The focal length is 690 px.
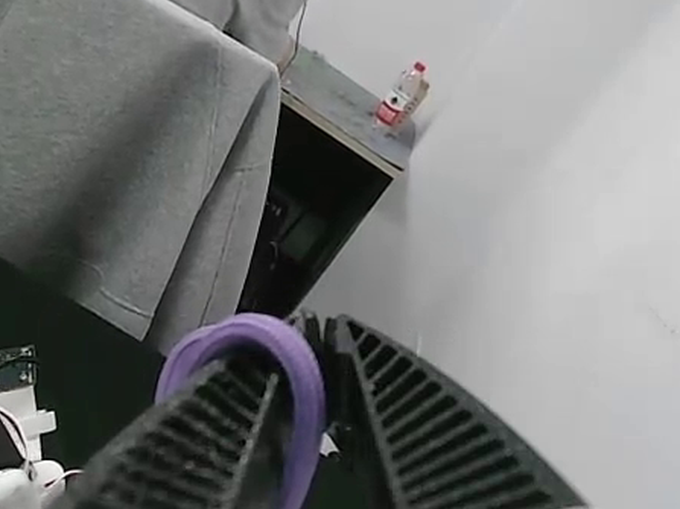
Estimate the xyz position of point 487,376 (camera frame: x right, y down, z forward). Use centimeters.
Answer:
(26.1, 21.5, 122.2)

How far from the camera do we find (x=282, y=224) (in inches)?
76.36

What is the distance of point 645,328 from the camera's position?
0.909 metres

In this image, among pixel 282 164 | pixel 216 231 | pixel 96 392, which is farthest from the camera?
pixel 282 164

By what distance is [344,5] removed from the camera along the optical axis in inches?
77.61

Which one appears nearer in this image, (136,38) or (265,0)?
(136,38)

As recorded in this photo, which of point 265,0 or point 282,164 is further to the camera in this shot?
point 282,164

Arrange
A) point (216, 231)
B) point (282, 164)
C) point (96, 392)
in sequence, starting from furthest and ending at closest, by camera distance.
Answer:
point (282, 164) > point (216, 231) > point (96, 392)

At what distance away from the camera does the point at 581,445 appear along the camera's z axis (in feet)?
2.918

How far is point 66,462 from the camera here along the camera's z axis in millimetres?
513

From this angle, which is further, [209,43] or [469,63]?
[469,63]

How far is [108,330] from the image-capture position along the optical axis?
25.22 inches

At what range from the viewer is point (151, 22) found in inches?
26.92

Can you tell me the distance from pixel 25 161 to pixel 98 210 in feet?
0.294

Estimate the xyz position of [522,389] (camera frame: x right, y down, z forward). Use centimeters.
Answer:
(29.0, 21.4, 109.6)

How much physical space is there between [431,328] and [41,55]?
109.0cm

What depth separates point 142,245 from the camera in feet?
2.577

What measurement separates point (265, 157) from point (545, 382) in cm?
56.8

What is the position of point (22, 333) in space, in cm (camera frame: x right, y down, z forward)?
(-25.9, 6.4, 58.3)

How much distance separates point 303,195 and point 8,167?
1.190 metres

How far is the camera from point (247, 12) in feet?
3.084

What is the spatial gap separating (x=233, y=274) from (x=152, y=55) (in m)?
0.266

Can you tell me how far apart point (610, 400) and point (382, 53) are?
137.8 centimetres
